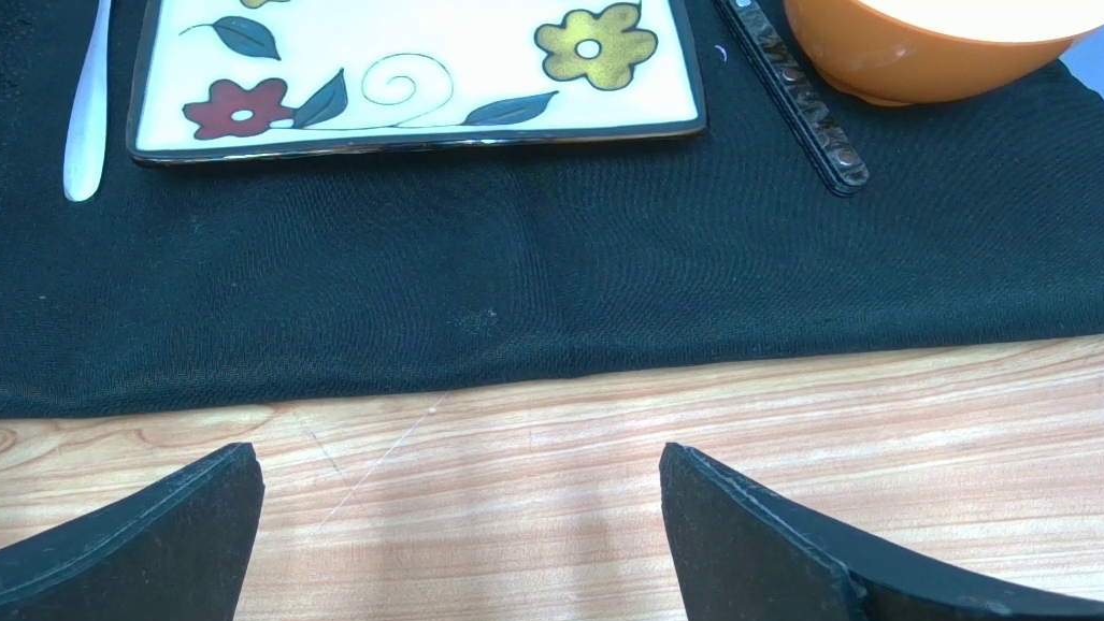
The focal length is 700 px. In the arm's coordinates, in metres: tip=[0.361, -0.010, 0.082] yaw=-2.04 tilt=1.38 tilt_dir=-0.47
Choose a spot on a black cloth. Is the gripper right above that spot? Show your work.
Black cloth: at (510, 290)
Where the gripper would land: (464, 547)
Offset right in the picture ≈ 0.017 m
Offset up in the picture ≈ 0.081 m
Picture right, in the arm's axes = (cos(yaw), sin(yaw)) = (cos(-2.04), sin(-2.04)) = (-0.452, -0.892)
Picture up, in the arm's axes = (-sin(yaw), cos(yaw)) = (0.892, -0.452)
Move = offset right × picture right + offset up × picture up = 0.017 × (-0.452, -0.892) + 0.081 × (0.892, -0.452) = (0.065, -0.052) m
New position = tip + move = (0.361, -0.010) + (0.065, -0.052) = (0.426, -0.062) m
Length of the move = √(0.065² + (-0.052)²) = 0.083 m
Lined up (within 0.02 m)? 0.083 ≥ 0.02, so no
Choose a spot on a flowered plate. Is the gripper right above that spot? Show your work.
Flowered plate: at (413, 82)
Where the gripper would land: (464, 547)
Offset right in the picture ≈ -0.019 m
Offset up in the picture ≈ 0.177 m
Picture right, in the arm's axes = (cos(yaw), sin(yaw)) = (cos(-2.04), sin(-2.04)) = (-0.452, -0.892)
Picture up, in the arm's axes = (-sin(yaw), cos(yaw)) = (0.892, -0.452)
Move = offset right × picture right + offset up × picture up = -0.019 × (-0.452, -0.892) + 0.177 × (0.892, -0.452) = (0.166, -0.063) m
New position = tip + move = (0.361, -0.010) + (0.166, -0.063) = (0.527, -0.073) m
Length of the move = √(0.166² + (-0.063)²) = 0.178 m
Lined up (within 0.02 m)? 0.178 ≥ 0.02, so no
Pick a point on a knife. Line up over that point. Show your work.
Knife: at (793, 97)
Where the gripper would land: (464, 547)
Offset right in the picture ≈ 0.130 m
Offset up in the picture ≈ 0.170 m
Picture right, in the arm's axes = (cos(yaw), sin(yaw)) = (cos(-2.04), sin(-2.04)) = (-0.452, -0.892)
Picture up, in the arm's axes = (-sin(yaw), cos(yaw)) = (0.892, -0.452)
Move = offset right × picture right + offset up × picture up = 0.130 × (-0.452, -0.892) + 0.170 × (0.892, -0.452) = (0.093, -0.193) m
New position = tip + move = (0.361, -0.010) + (0.093, -0.193) = (0.454, -0.203) m
Length of the move = √(0.093² + (-0.193)²) = 0.214 m
Already lined up (within 0.02 m)? 0.214 ≥ 0.02, so no
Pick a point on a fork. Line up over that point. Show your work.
Fork: at (87, 114)
Where the gripper would land: (464, 547)
Offset right in the picture ≈ -0.146 m
Offset up in the picture ≈ 0.165 m
Picture right, in the arm's axes = (cos(yaw), sin(yaw)) = (cos(-2.04), sin(-2.04)) = (-0.452, -0.892)
Picture up, in the arm's axes = (-sin(yaw), cos(yaw)) = (0.892, -0.452)
Move = offset right × picture right + offset up × picture up = -0.146 × (-0.452, -0.892) + 0.165 × (0.892, -0.452) = (0.213, 0.056) m
New position = tip + move = (0.361, -0.010) + (0.213, 0.056) = (0.574, 0.046) m
Length of the move = √(0.213² + 0.056²) = 0.220 m
Already lined up (within 0.02 m)? 0.220 ≥ 0.02, so no
